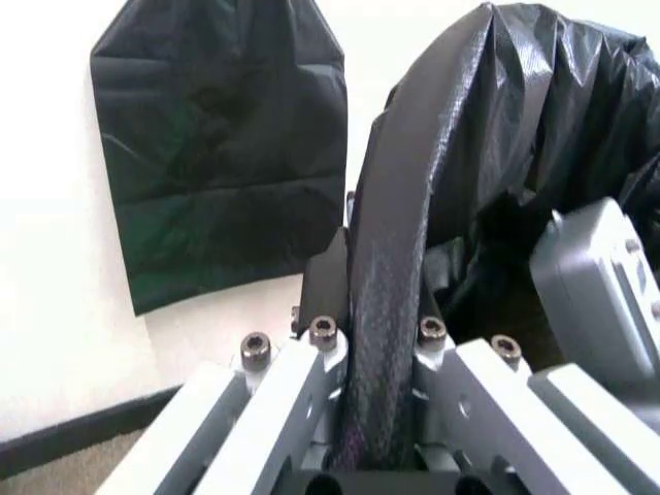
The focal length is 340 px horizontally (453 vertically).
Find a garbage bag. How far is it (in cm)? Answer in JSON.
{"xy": [221, 93], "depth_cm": 39.6}
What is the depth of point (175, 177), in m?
0.408
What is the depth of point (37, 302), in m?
0.420
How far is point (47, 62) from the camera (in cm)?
33.4
